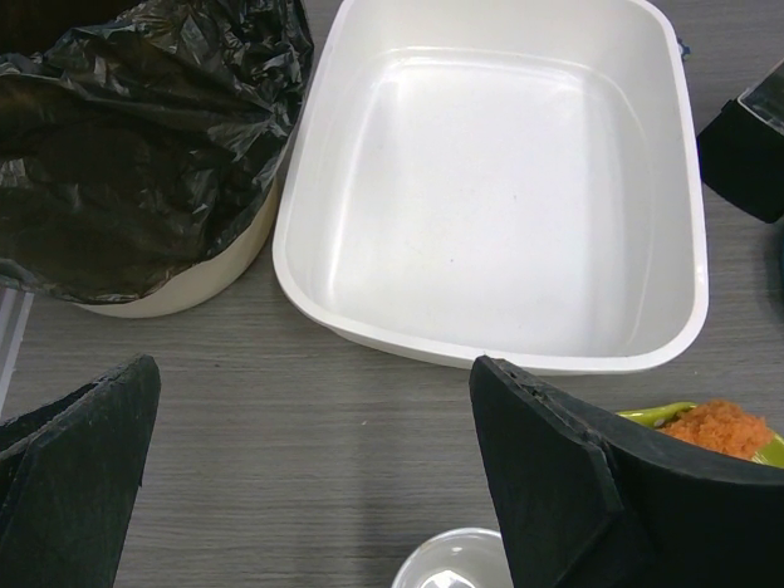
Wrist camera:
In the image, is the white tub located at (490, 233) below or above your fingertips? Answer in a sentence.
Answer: The white tub located at (490, 233) appears above the fingertips in the image.
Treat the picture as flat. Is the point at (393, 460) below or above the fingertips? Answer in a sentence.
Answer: The point at (393, 460) appears below the fingertips in the picture.
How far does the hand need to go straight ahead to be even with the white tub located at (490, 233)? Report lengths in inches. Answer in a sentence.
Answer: To be level with the white tub located at (490, 233), the gripper must still advance 9.7 in.
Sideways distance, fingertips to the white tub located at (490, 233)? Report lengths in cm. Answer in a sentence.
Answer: To line the gripper up with the white tub located at (490, 233), it needs to move 13.3 cm to the right.
